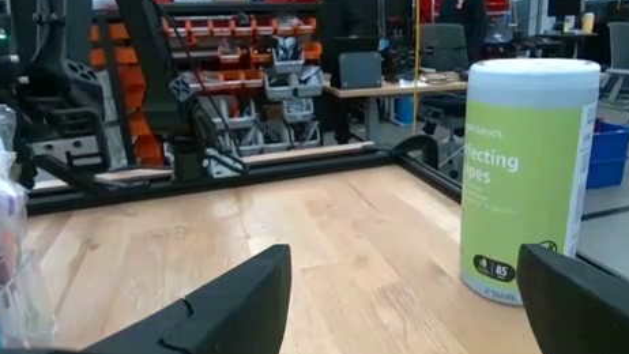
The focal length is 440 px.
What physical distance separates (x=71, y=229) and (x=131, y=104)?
7.166 ft

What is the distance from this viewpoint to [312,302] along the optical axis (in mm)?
424

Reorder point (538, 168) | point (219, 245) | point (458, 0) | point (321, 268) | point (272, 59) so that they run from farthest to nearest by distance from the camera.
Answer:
point (458, 0) → point (272, 59) → point (219, 245) → point (321, 268) → point (538, 168)

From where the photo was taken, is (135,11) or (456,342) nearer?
(456,342)

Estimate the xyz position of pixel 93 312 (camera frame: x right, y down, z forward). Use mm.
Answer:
(-210, 130, 440)

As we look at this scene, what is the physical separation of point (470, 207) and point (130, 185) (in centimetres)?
54.3

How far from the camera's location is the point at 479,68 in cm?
36.1

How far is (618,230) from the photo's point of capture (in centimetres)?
219.8

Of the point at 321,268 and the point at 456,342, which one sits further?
the point at 321,268

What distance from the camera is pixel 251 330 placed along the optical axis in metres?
0.079

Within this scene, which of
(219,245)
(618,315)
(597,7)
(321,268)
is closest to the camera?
(618,315)

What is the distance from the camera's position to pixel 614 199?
8.457 ft

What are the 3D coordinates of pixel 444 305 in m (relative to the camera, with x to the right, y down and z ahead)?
(0.122, 0.121, 0.400)

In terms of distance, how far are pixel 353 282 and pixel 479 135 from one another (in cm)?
19.6

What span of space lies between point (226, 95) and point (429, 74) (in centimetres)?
128.7

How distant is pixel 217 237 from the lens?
1.896ft

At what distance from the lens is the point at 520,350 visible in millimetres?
335

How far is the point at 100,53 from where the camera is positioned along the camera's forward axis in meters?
2.498

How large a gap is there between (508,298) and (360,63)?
6.910 feet

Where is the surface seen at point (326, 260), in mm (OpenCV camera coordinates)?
(14, 95, 501)

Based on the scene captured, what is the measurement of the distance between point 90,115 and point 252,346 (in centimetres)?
37.0

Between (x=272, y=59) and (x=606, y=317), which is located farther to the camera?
(x=272, y=59)

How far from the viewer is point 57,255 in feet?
1.853
